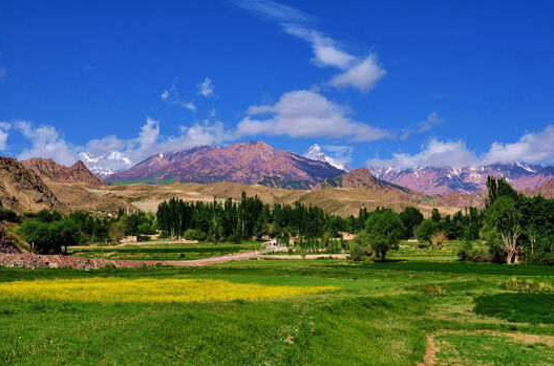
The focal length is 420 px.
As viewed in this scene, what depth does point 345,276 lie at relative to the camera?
77.4m

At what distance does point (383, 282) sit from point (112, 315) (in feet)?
161

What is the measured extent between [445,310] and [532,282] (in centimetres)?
2657

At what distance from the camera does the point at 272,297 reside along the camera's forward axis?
4333 centimetres

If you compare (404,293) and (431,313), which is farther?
(404,293)

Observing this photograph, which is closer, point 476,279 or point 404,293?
point 404,293

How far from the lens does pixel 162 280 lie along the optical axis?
5799 cm

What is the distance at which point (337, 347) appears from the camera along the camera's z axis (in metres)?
24.6

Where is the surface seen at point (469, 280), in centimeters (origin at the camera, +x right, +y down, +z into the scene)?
(3291, 1669, 7093)

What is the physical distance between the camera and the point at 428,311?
151 ft

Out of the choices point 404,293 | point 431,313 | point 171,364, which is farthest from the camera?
point 404,293

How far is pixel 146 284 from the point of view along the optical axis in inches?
2000

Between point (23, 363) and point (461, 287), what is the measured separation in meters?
61.4

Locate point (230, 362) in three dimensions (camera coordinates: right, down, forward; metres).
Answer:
(-2.12, 8.17, 19.23)

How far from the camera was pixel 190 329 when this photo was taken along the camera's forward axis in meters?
22.3

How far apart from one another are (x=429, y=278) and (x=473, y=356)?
49439 mm

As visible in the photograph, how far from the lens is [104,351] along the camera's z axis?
18.8 metres

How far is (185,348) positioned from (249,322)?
646 centimetres

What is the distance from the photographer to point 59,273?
65.6 metres

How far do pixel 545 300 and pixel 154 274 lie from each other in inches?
2294

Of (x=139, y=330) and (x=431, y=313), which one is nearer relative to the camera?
(x=139, y=330)

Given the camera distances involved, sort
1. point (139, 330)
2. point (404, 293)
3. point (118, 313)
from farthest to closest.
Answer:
1. point (404, 293)
2. point (118, 313)
3. point (139, 330)

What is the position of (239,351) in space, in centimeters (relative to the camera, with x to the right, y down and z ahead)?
(-180, 822, 2052)
